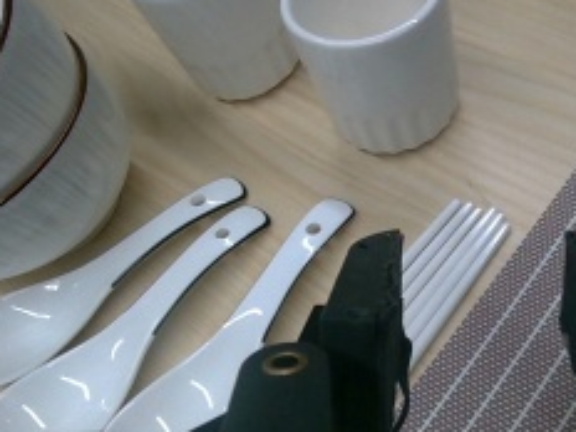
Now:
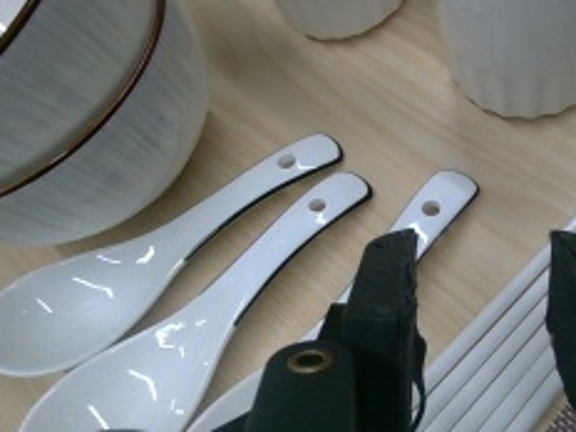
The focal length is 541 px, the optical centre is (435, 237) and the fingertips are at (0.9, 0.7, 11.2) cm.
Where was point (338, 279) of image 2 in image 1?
[240, 292]
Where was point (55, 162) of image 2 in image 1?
out of view
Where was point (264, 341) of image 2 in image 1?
[178, 345]
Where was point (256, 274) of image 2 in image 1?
[172, 292]
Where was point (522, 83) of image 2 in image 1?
[380, 126]
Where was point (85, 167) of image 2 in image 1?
[22, 211]
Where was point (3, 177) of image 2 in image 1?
out of view
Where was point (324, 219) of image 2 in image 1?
[228, 244]
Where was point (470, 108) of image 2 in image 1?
[350, 148]
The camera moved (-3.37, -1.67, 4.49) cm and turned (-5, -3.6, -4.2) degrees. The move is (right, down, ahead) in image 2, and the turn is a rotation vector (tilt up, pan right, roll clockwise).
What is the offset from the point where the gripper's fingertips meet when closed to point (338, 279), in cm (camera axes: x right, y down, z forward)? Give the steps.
In image 1: (240, 292)
Lens distortion: small
Without the rotation = (240, 292) rotated by (5, 3.6, 4.2) degrees = (277, 231)
Disparity in x = 277 - 338 = -61 px
Pixels from centre = 277 - 435 = -158 px
Depth = (focal length · move right - pixels from centre · move ahead) / disparity = (541 · (-3.37) - (-158) · 4.49) / (-61) = (-1823.17 - (-709.42)) / (-61) = -1113.75 / (-61) = 18.3 cm
Right of the camera = (x - centre x) · depth / focal length = (338 - 435) · 18.3 / 541 = -3.3 cm
Down from the camera = (y - centre y) · depth / focal length = (279 - 237) · 18.3 / 541 = 1.4 cm
Offset = (right, down, depth) - fingertips = (-3.3, 1.4, 18.3) - (0.9, 0.7, 11.2) = (-4.2, 0.7, 7.1) cm
Between the fingers? no
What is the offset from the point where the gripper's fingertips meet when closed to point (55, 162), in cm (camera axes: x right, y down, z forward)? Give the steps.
In image 1: out of view, so can't triangulate
Depth by eye ≈ 14.6 cm
Right of the camera = (x - centre x) · depth / focal length = (55 - 435) · 14.6 / 541 = -10.3 cm
Down from the camera = (y - centre y) · depth / focal length = (162 - 237) · 14.6 / 541 = -2.0 cm
Offset = (right, down, depth) - fingertips = (-10.3, -2.0, 14.6) - (0.9, 0.7, 11.2) = (-11.2, -2.7, 3.4) cm
Between the fingers? no
